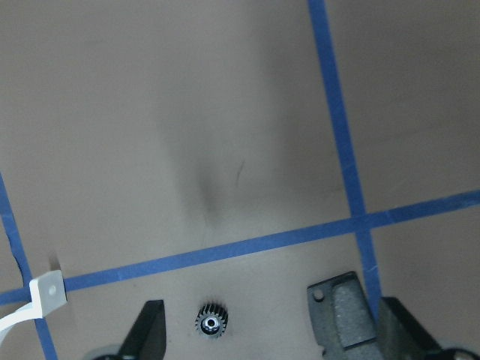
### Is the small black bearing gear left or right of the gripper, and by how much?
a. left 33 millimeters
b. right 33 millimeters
a

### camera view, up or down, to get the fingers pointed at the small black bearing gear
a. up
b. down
b

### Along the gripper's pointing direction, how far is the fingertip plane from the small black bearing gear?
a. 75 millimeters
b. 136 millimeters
a

